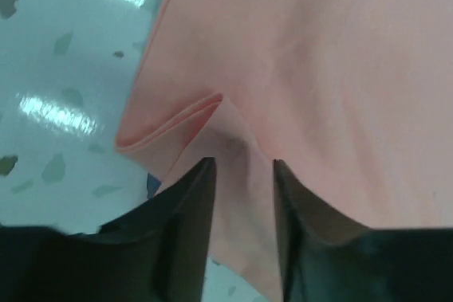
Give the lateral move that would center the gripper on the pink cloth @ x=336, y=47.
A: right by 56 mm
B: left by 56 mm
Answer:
A
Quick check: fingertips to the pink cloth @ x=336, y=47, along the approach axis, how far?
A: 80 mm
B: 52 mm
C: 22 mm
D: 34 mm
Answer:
A
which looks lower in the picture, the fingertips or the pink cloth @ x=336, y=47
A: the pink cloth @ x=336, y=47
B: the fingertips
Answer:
B
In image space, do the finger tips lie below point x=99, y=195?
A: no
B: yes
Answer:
A
